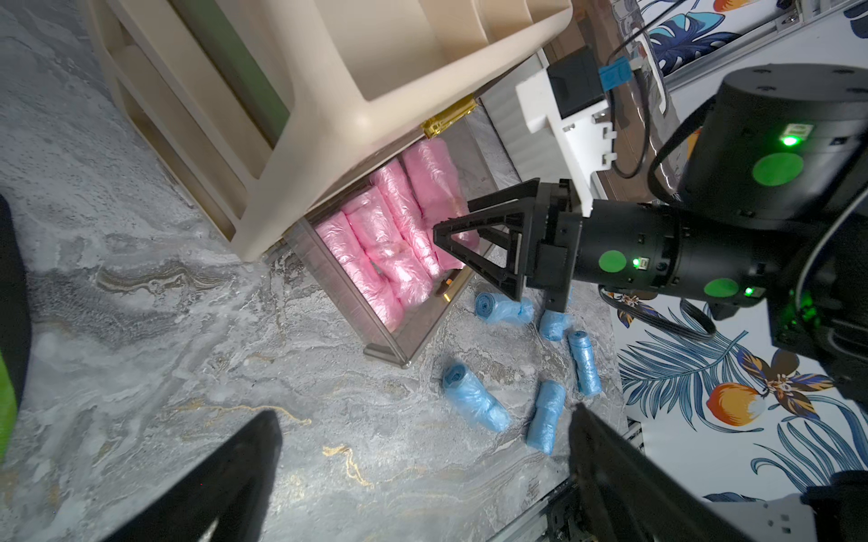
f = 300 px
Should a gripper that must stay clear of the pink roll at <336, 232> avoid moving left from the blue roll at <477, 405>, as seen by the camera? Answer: Yes.
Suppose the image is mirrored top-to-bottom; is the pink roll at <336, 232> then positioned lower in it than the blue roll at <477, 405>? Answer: Yes.
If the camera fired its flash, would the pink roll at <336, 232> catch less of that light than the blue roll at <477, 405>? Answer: No.
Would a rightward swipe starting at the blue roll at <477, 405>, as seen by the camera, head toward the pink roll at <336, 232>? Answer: No.
